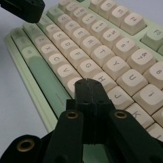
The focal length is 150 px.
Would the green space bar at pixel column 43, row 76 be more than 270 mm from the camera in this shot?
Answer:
No
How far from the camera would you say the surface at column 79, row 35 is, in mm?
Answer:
The surface at column 79, row 35 sits 156 mm from the camera.
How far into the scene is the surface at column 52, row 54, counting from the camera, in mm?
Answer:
The depth of the surface at column 52, row 54 is 147 mm.
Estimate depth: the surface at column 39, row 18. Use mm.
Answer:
The estimated depth of the surface at column 39, row 18 from the camera is 150 mm.
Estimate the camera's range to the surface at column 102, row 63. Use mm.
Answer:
The surface at column 102, row 63 is at a depth of 133 mm.
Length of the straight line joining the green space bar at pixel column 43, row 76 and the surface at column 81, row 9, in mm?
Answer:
The surface at column 81, row 9 lies at a distance from the green space bar at pixel column 43, row 76 of about 97 mm.
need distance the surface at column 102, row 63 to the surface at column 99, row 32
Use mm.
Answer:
The segment joining the surface at column 102, row 63 and the surface at column 99, row 32 has a length of 37 mm.
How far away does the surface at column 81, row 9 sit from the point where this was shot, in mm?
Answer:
From the viewpoint of this photo, the surface at column 81, row 9 is 175 mm away.
